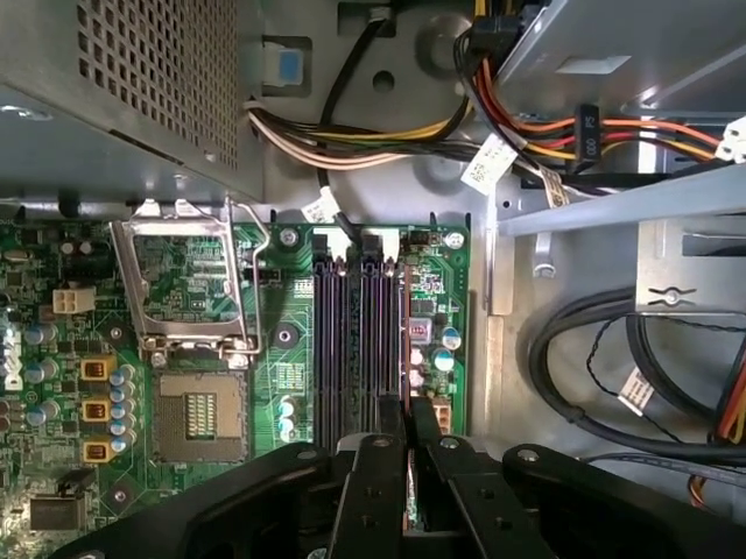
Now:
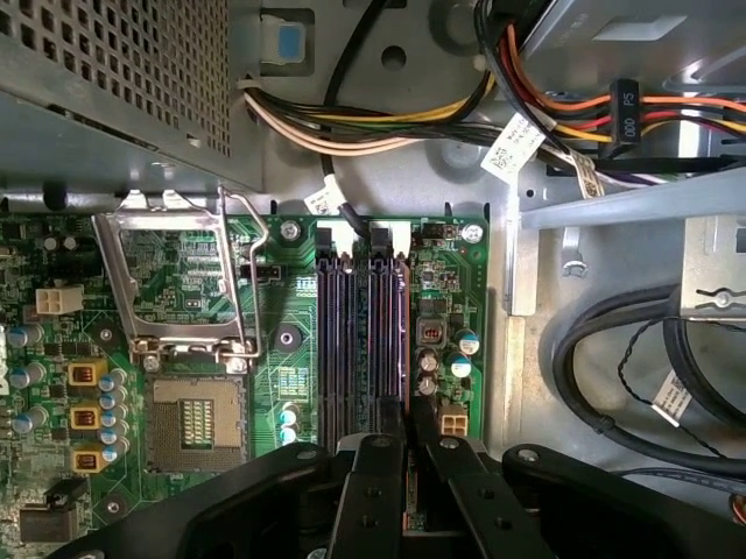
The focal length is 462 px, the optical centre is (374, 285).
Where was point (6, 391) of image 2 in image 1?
[20, 387]
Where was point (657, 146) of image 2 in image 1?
[618, 162]
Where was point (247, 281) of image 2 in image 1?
[249, 283]
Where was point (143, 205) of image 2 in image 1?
[157, 213]
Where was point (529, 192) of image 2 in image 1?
[506, 203]
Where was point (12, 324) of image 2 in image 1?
[27, 323]
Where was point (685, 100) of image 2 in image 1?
[641, 123]
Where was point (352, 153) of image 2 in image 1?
[346, 167]
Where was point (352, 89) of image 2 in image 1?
[346, 109]
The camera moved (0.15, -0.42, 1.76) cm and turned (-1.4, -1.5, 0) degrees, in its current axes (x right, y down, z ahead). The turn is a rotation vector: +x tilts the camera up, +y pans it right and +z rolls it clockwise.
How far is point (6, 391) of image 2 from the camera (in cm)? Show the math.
Match in image 1: (20, 387)
Lens distortion: small
With the camera's turn undone = (20, 387) rotated by (1.4, 1.5, 0) degrees = (41, 373)
Shift in x = 41 - 6 = 35 px
Pixels from centre = 41 - 374 = -333 px
Depth = (focal length · move right - pixels from centre · move ahead) / shift = (462 · 0.15 - (-333) · 1.76) / 35 = (69.3 - (-586.08)) / 35 = 655.38 / 35 = 18.7 cm
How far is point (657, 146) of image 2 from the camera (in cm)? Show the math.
Match in image 1: (618, 162)
Lens distortion: small
With the camera's turn undone = (618, 162) rotated by (1.4, 1.5, 0) degrees = (635, 148)
Shift in x = 635 - 657 = -22 px
Pixels from centre = 635 - 374 = 261 px
Depth = (focal length · move right - pixels from centre · move ahead) / shift = (462 · 0.15 - 261 · 1.76) / (-22) = (69.3 - 459.36) / (-22) = -390.06 / (-22) = 17.7 cm
